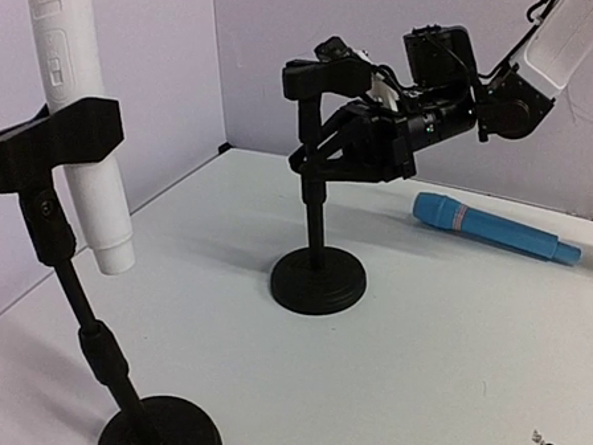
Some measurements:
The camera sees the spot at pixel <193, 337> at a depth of 0.456 m.
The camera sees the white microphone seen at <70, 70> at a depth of 0.205 m.
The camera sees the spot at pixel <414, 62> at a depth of 0.436 m.
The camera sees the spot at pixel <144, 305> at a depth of 0.504 m.
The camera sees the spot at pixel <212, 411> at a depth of 0.374 m.
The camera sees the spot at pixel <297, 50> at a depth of 0.767 m.
